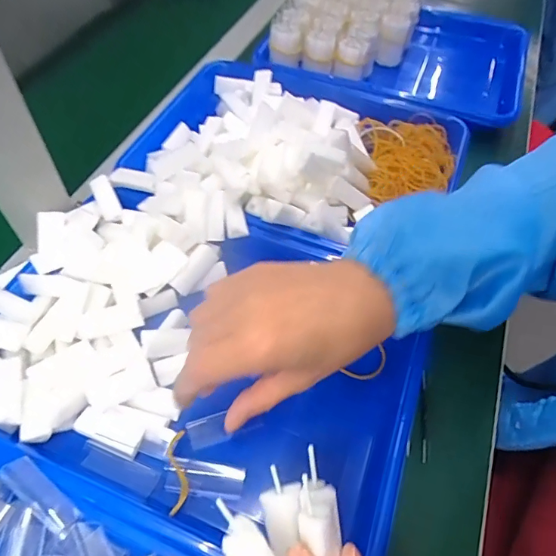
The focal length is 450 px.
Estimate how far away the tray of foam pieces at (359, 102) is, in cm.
46.3
